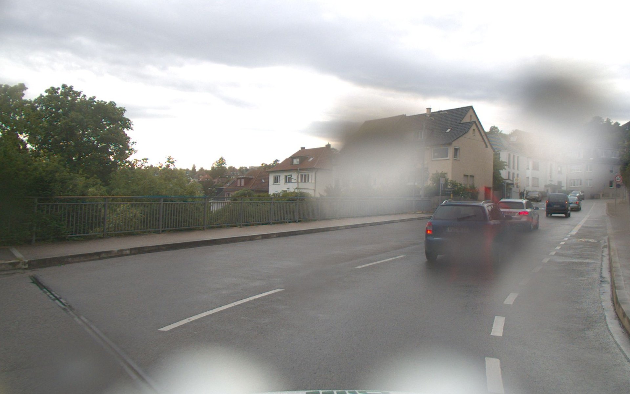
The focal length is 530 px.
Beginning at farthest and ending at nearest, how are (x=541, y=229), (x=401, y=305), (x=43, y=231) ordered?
(x=541, y=229) > (x=43, y=231) > (x=401, y=305)

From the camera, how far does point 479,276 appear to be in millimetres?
10387

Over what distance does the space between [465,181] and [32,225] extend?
55702mm

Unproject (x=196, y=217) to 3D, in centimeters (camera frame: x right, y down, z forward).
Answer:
(-469, 84, 2009)

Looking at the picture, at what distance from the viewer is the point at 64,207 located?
48.9 feet

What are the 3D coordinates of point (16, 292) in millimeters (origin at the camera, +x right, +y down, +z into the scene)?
(-4622, 1432, 8073)

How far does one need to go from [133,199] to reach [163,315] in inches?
543

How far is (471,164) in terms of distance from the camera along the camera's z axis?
2530 inches

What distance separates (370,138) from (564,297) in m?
69.3

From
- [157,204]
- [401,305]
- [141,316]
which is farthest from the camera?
[157,204]

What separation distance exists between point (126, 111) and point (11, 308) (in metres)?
34.4

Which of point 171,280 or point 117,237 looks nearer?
point 171,280

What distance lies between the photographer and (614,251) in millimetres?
14281

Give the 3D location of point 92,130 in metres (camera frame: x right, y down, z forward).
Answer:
(-16.78, -4.48, 39.10)

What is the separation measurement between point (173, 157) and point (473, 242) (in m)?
13.3

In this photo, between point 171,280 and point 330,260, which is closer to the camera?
point 171,280

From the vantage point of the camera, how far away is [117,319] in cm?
628

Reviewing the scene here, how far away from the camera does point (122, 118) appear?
37.3 m

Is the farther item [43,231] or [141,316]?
[43,231]

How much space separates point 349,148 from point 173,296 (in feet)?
235

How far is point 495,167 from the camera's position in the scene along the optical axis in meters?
75.5

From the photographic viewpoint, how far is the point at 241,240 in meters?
17.8

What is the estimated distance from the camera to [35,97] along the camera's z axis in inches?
1342
